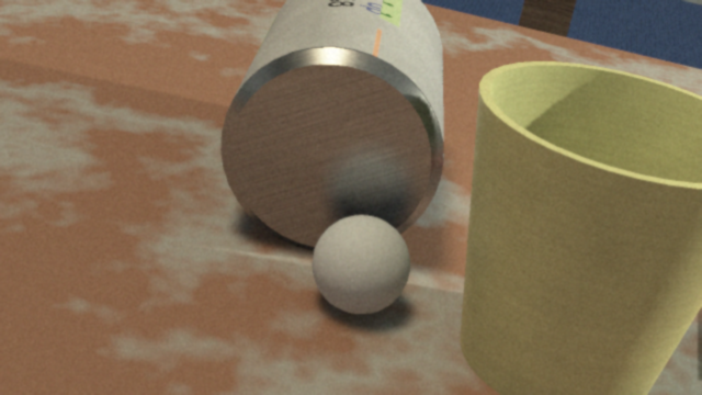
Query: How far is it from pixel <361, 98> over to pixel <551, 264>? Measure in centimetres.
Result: 8.9 cm
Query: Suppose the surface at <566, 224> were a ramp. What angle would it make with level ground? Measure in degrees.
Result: 81°
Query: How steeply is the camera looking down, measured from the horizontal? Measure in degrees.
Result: 27°
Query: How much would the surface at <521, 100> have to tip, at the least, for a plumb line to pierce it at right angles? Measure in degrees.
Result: 81°
